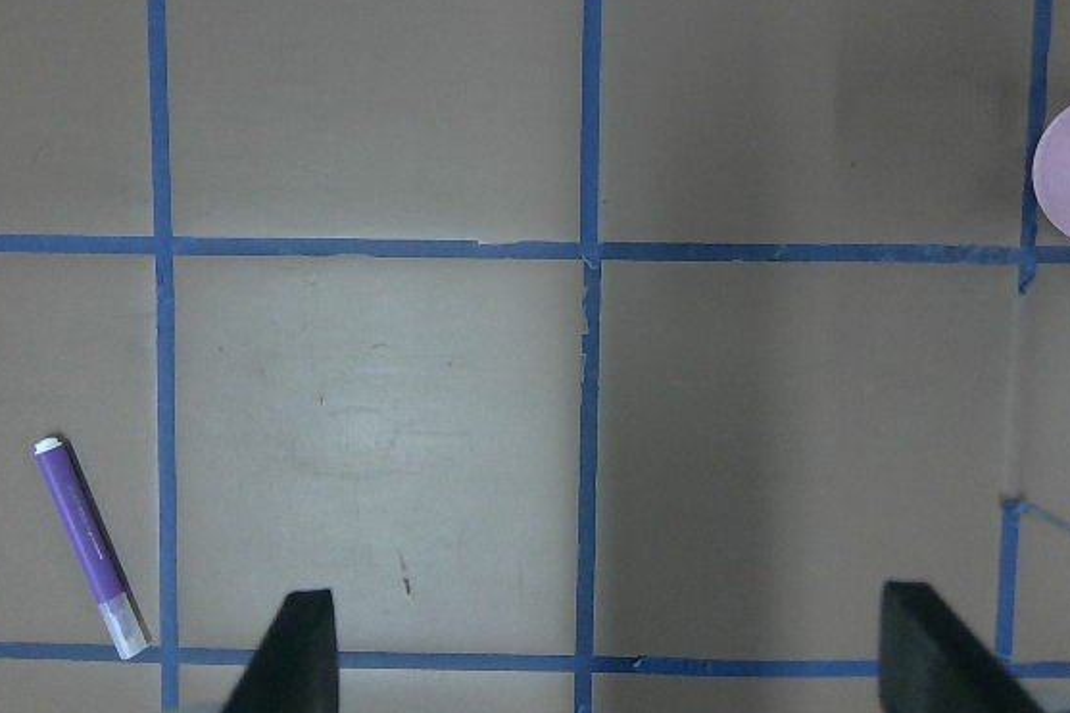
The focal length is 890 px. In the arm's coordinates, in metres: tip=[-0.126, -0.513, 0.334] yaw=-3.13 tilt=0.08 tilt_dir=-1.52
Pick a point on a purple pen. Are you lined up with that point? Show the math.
Purple pen: at (64, 483)
Spot straight below the gripper: (563, 368)
Gap right in the image ≈ -0.286 m
Gap up in the image ≈ -0.059 m
Image right, in the arm's axes = (cos(yaw), sin(yaw)) = (cos(-3.13), sin(-3.13)) = (-1.000, -0.012)
Image up, in the arm's axes = (-sin(yaw), cos(yaw)) = (0.012, -1.000)
Move = gap right × image right + gap up × image up = -0.286 × (-1.000, -0.012) + (-0.059) × (0.012, -1.000) = (0.285, 0.062) m
New position = tip + move = (-0.126, -0.513) + (0.285, 0.062) = (0.159, -0.451) m
Length of the move = √(0.285² + 0.062²) = 0.292 m
Lined up (within 0.02 m)? 0.292 ≥ 0.02, so no
